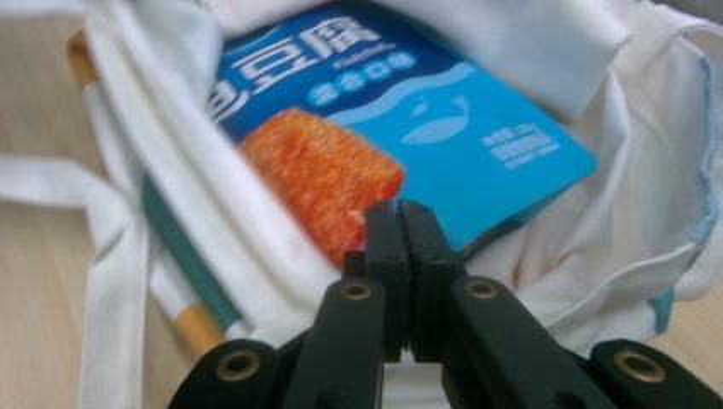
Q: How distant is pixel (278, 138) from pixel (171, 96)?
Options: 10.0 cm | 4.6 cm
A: 4.6 cm
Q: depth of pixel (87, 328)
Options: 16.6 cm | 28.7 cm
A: 16.6 cm
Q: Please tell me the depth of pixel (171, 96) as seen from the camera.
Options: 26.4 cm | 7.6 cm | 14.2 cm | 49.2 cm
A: 14.2 cm
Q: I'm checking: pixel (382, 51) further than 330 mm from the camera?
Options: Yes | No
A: No
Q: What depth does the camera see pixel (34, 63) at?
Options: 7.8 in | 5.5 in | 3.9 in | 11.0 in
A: 11.0 in
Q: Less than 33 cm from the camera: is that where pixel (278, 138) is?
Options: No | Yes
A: Yes
